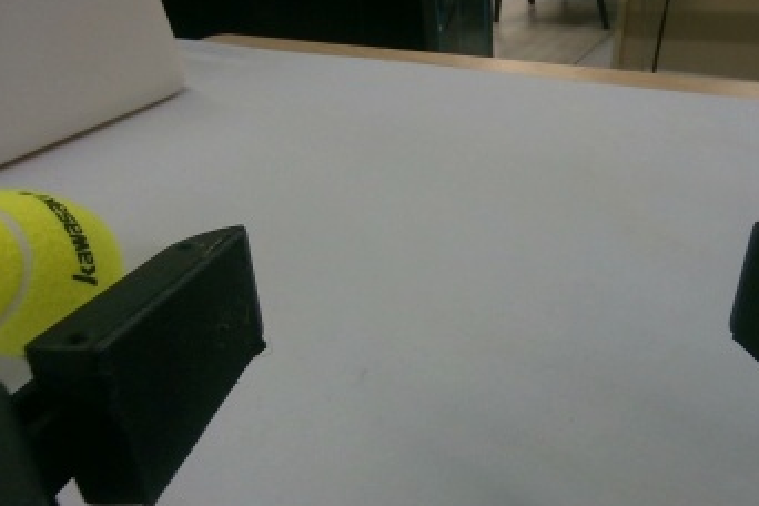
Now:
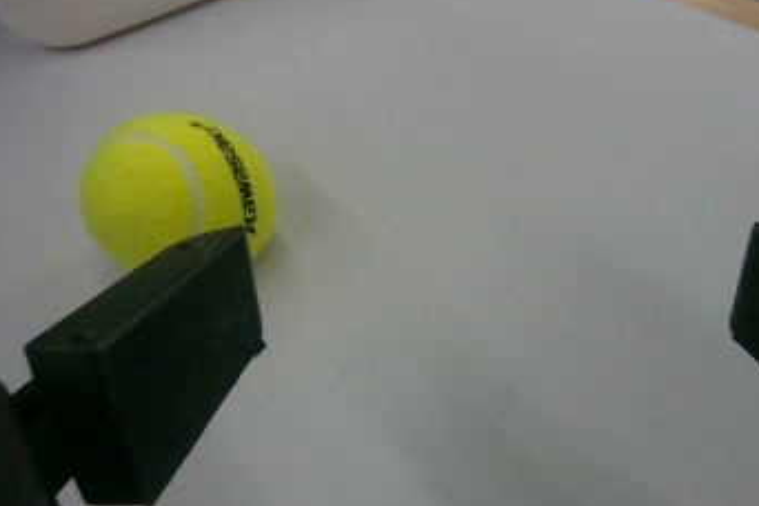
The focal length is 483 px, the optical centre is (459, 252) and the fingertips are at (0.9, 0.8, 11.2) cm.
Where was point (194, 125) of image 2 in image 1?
[23, 194]
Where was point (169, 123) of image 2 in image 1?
out of view
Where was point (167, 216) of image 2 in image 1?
out of view
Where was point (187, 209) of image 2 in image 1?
[13, 261]
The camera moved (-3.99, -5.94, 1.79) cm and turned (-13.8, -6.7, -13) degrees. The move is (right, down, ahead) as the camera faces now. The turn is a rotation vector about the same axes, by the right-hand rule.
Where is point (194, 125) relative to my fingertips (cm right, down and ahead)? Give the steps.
Same point in image 1: (23, 194)
Lens distortion: small
Corrected for the turn = (23, 194) rotated by (13.8, 6.7, 13) degrees = (122, -10)
Shift in y = -10 − 125 = -135 px
Pixels from centre = -10 − 252 = -262 px
Depth = (focal length × move down − pixels from centre × move ahead) / shift = (483 × (-5.94) − (-262) × 1.79) / (-135) = (-2869.02 − (-468.98)) / (-135) = -2400.04 / (-135) = 17.8 cm
Right of the camera = (x − centre x) × depth / focal length = (194 − 459) × 17.8 / 483 = -9.8 cm
Down from the camera = (y − centre y) × depth / focal length = (125 − 252) × 17.8 / 483 = -4.7 cm
From the fingertips = (right, down, depth) − fingertips = (-9.8, -4.7, 17.8) − (0.9, 0.8, 11.2) = (-10.7, -5.5, 6.6) cm
Between the fingers? no
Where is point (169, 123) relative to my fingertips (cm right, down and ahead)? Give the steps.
Same point in image 1: out of view, so can't triangulate
Depth ≈ 17.2 cm
Right of the camera = (x − centre x) × depth / focal length = (169 − 459) × 17.2 / 483 = -10.3 cm
Down from the camera = (y − centre y) × depth / focal length = (123 − 252) × 17.2 / 483 = -4.6 cm
From the fingertips = (right, down, depth) − fingertips = (-10.3, -4.6, 17.2) − (0.9, 0.8, 11.2) = (-11.2, -5.4, 6.0) cm
Between the fingers? no
